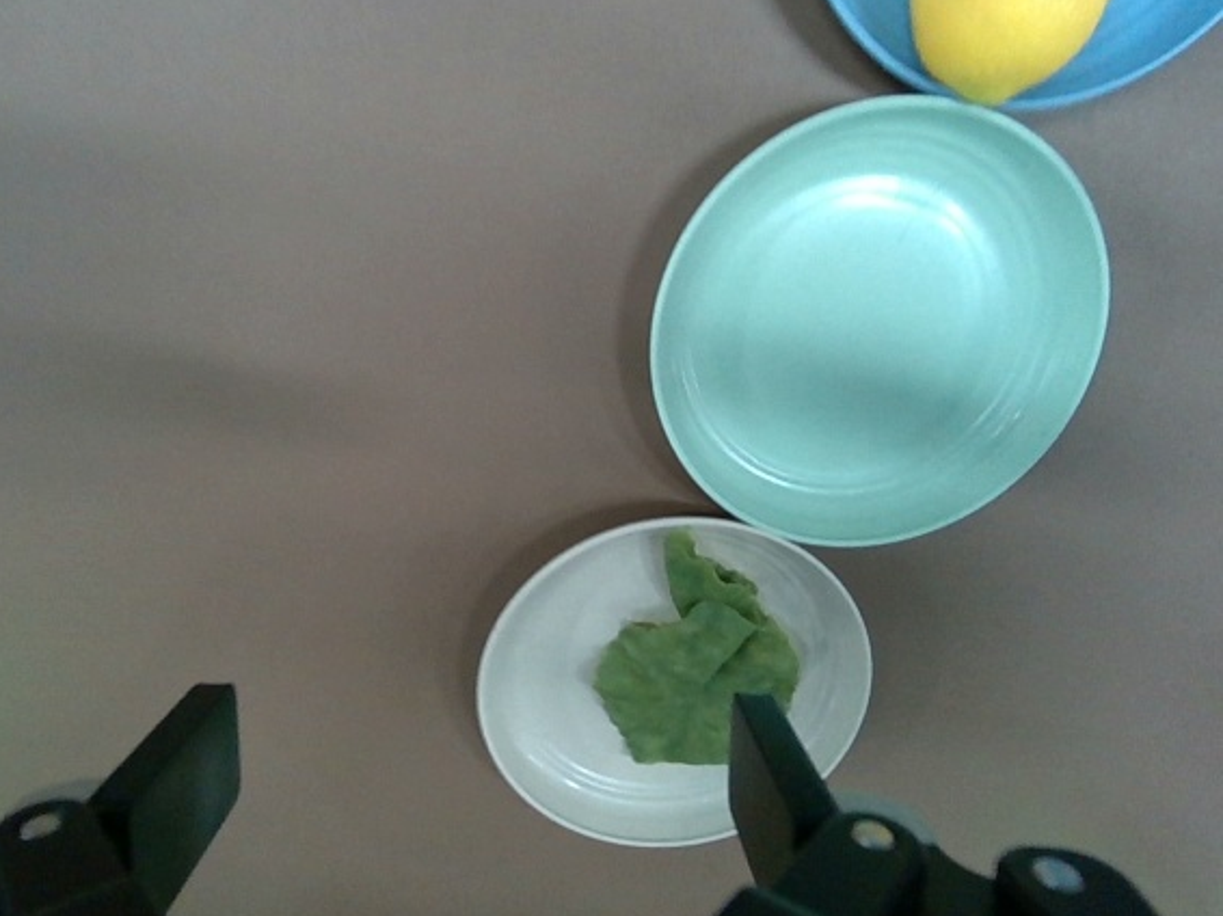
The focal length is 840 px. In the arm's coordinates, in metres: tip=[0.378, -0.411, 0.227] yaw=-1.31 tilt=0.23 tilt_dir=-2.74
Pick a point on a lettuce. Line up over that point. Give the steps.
Lettuce: pixel (683, 668)
Where the gripper would land: (497, 391)
Gap right in the picture ≈ 0.087 m
Gap up in the picture ≈ -0.139 m
Picture right, in the arm's axes = (cos(yaw), sin(yaw)) = (cos(-1.31), sin(-1.31)) = (0.258, -0.966)
Picture up, in the arm's axes = (-sin(yaw), cos(yaw)) = (0.966, 0.258)
Move = gap right · picture right + gap up · picture up = 0.087 · (0.258, -0.966) + (-0.139) · (0.966, 0.258) = (-0.112, -0.120) m
Goal = tip + move = (0.378, -0.411) + (-0.112, -0.120) = (0.266, -0.531) m
Length of the move = √((-0.112)² + (-0.120)²) = 0.164 m
Lined up before the move (within 0.02 m)? 0.164 ≥ 0.02, so no
